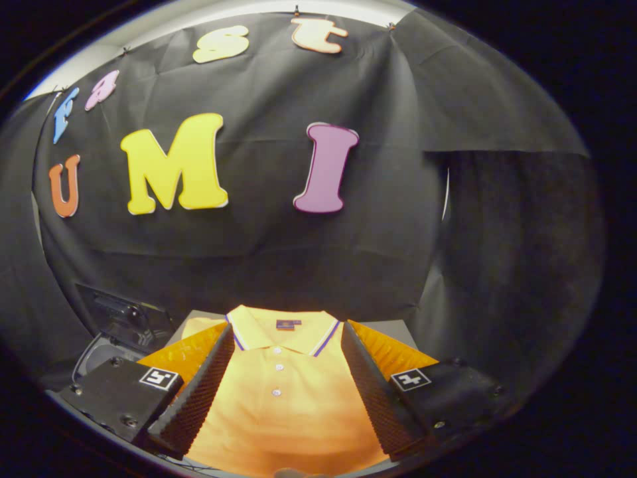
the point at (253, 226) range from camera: 0.582 meters.
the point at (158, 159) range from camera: 0.441 meters.
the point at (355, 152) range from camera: 0.522 meters.
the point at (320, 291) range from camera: 0.689 meters.
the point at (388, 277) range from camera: 0.668 meters.
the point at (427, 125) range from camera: 0.470 meters.
